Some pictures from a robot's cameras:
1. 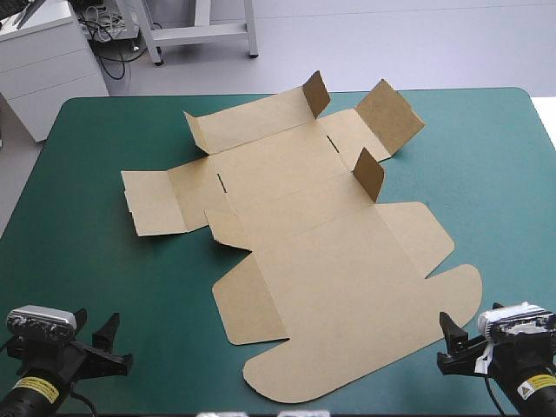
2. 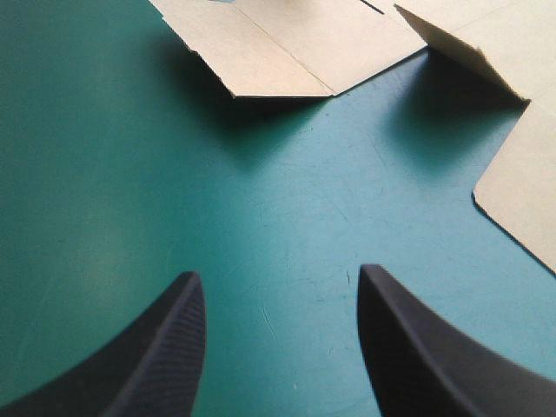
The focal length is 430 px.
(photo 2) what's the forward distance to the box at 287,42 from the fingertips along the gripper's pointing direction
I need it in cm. Approximately 32.1 cm.
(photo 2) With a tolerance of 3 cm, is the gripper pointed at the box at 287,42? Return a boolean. False
